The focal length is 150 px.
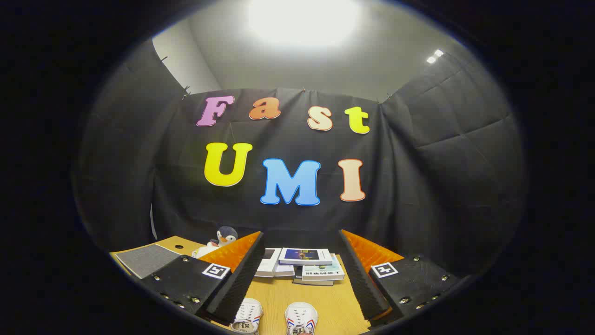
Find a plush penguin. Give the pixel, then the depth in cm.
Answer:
(223, 238), 58.5 cm

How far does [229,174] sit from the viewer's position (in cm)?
88.9

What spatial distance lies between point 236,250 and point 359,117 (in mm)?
1221

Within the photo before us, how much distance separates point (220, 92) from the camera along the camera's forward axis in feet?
3.31

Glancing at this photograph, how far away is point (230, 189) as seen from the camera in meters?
0.88

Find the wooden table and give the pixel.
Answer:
[279,293]

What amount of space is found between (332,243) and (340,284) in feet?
1.39

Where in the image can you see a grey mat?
(148,259)

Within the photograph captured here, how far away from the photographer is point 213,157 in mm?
893

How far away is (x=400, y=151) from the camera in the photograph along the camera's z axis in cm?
85.3

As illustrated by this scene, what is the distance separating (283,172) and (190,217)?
0.74 m

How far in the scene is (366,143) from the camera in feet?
3.28

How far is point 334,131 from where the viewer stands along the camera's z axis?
3.351 ft

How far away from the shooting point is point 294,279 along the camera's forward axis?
44.9 centimetres

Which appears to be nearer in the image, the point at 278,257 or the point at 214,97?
the point at 278,257

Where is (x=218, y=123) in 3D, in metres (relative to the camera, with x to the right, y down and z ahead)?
(-0.612, -0.419, 0.954)

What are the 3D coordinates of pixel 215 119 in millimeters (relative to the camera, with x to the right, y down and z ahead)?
(-647, -465, 957)

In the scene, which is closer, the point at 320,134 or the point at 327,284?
the point at 327,284

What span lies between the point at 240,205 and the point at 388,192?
93.1 centimetres
